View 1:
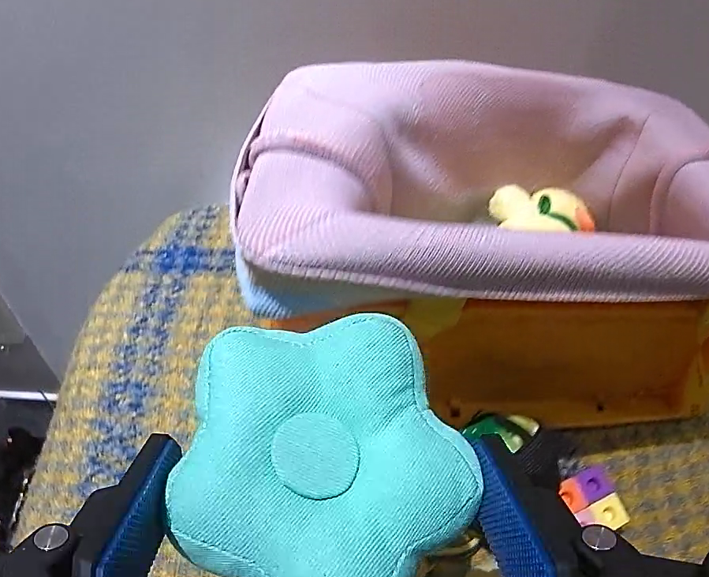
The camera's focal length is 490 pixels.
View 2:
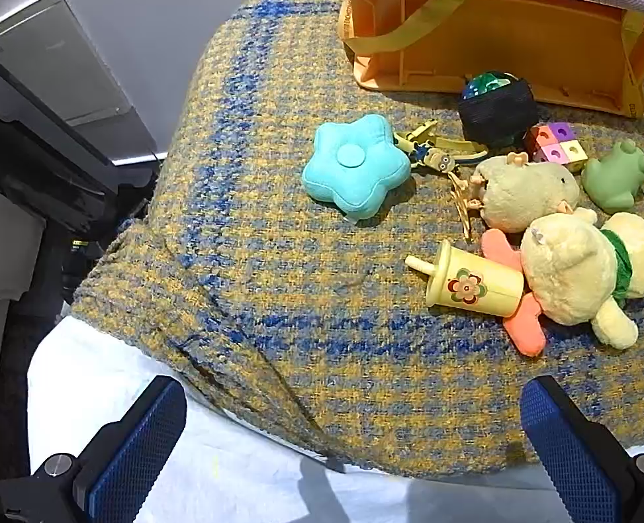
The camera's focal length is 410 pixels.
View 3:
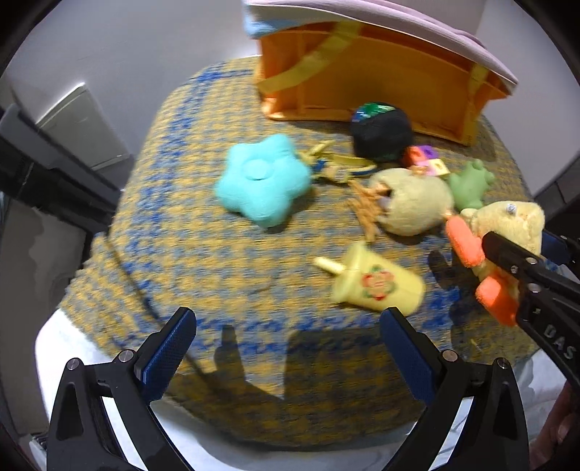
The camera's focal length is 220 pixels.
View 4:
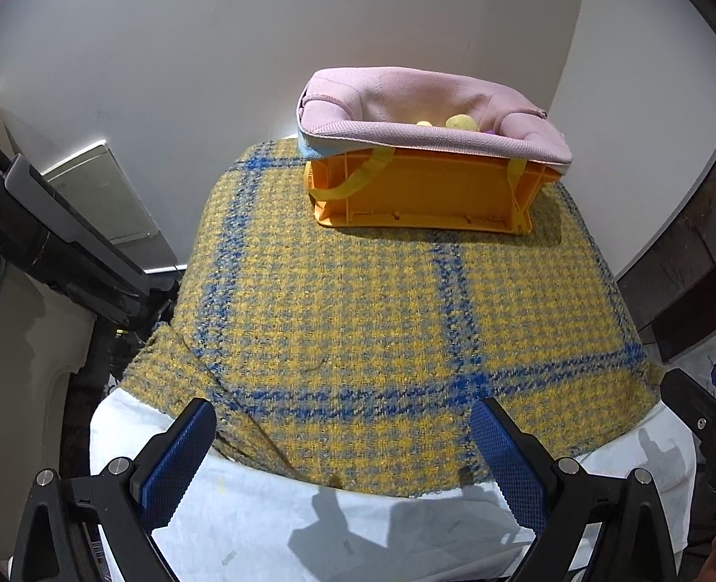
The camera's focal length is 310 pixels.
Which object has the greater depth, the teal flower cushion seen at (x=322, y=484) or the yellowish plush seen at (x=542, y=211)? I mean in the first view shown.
The yellowish plush
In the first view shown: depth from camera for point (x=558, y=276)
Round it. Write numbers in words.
Seventeen centimetres
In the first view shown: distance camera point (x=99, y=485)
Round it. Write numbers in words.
Twenty-four centimetres
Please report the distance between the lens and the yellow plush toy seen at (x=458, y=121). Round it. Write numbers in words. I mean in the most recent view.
Thirty-four centimetres
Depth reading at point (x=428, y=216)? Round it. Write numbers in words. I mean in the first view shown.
Thirty-two centimetres
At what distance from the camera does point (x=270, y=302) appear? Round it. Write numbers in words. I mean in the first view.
Nineteen centimetres
